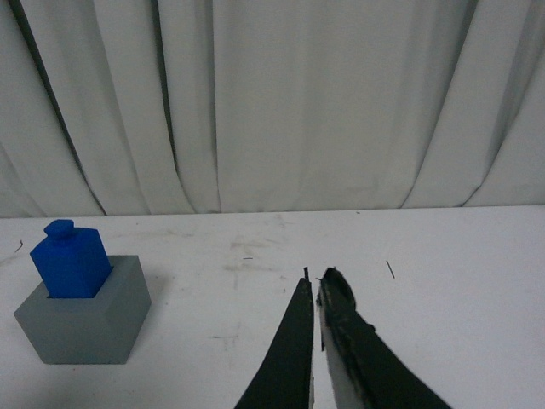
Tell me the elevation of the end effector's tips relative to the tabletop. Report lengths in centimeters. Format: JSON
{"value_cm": 26.0}
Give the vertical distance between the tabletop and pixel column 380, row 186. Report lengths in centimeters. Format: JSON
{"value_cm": 5.6}
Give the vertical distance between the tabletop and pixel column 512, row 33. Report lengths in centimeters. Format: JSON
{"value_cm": 30.0}
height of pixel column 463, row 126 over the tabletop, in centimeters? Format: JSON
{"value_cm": 17.1}
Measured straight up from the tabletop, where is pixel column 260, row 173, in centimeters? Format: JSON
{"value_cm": 8.7}
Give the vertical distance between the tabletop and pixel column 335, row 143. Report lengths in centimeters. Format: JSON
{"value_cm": 14.1}
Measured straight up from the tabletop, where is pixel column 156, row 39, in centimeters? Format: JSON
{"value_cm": 29.5}
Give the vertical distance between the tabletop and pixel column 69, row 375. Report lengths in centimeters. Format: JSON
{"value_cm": 0.0}
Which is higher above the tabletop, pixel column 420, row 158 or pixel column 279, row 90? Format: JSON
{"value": "pixel column 279, row 90"}
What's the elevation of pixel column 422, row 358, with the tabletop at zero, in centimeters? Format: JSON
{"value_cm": 0.0}
